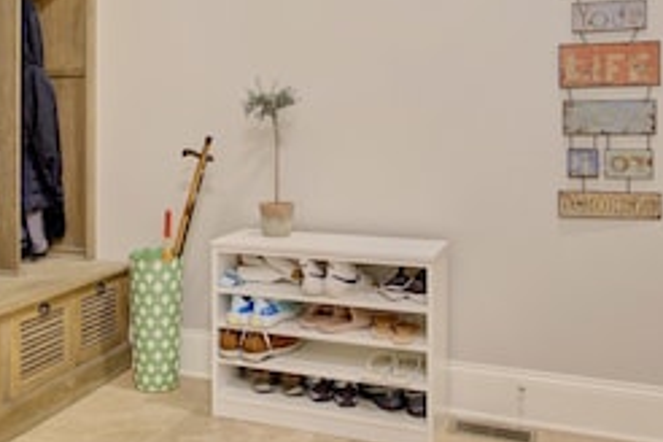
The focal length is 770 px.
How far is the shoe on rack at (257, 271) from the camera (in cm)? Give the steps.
Endpoints: (231, 269), (291, 267)
Real size ≈ 22.4 cm
Size in pixels = √((291 - 231)² + (269 - 267)²) = 60 px
Depth = focal length × real size / size in pixels = 770 × 22.4 / 60 = 287.5 cm
